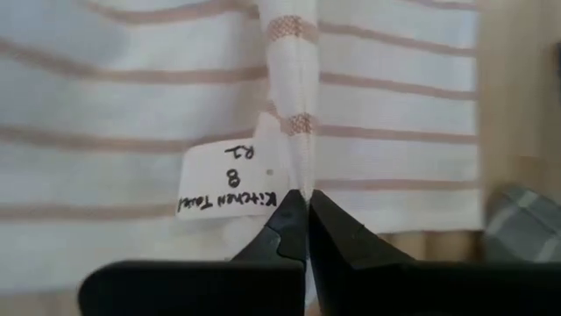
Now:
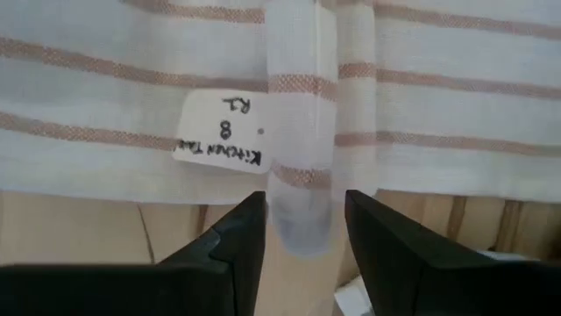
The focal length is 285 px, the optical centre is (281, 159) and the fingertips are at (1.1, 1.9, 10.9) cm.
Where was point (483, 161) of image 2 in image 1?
[404, 199]
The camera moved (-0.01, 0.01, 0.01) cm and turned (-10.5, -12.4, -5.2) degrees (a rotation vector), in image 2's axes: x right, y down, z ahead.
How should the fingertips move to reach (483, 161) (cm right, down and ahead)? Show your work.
Match in image 1: (404, 199)
Lens distortion: small
Without the rotation = (404, 199) rotated by (10.5, 12.4, 5.2) degrees = (481, 163)
Shift in x = 481 - 483 = -2 px, too small to triangulate
Depth by eye ≈ 16.0 cm
Right of the camera ≈ 11.5 cm
Down from the camera ≈ 0.1 cm
Offset = (right, down, depth) - fingertips = (11.5, 0.1, 16.0) - (1.1, 1.9, 10.9) = (10.4, -1.8, 5.1) cm
If I closed now, would that point be between the fingertips? no
